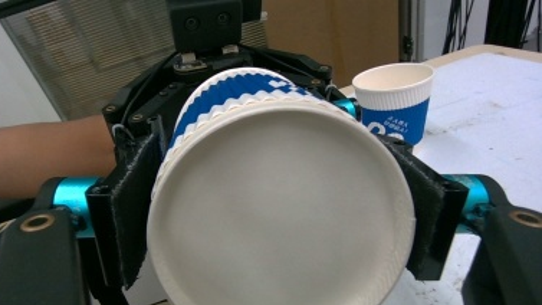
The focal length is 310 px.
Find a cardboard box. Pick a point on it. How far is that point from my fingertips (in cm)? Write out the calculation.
Where the fingertips would meet: at (261, 190), depth: about 11.2 cm
Cardboard box: at (341, 32), depth: about 178.7 cm
Ahead = object depth - fingertip depth = 178.7 - 11.2 = 167.5 cm
Right of the fingertips: about 59.0 cm
Down from the fingertips: about -80.9 cm
Distance = sqrt(ahead^2 + right^2 + down^2) = sqrt(167.5^2 + 59.0^2 + (-80.9)^2) = 195.1 cm
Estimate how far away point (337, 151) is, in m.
0.070
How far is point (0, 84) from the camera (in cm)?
176.3
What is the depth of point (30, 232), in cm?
6.5
